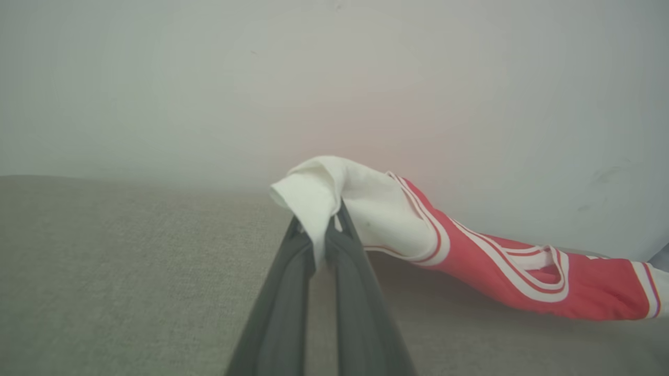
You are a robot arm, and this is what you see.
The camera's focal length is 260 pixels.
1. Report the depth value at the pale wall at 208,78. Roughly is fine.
About 41 cm.
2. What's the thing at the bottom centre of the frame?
Dark gripper fingers
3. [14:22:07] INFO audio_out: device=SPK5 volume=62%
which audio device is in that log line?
The log line gives the device as SPK5.
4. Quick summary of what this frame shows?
A dark two-fingered gripper is at a red and white garment stretched over a grey-beige fabric surface, with a pale wall behind.
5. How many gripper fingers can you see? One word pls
Two
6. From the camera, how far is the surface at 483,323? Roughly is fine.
About 25 cm.
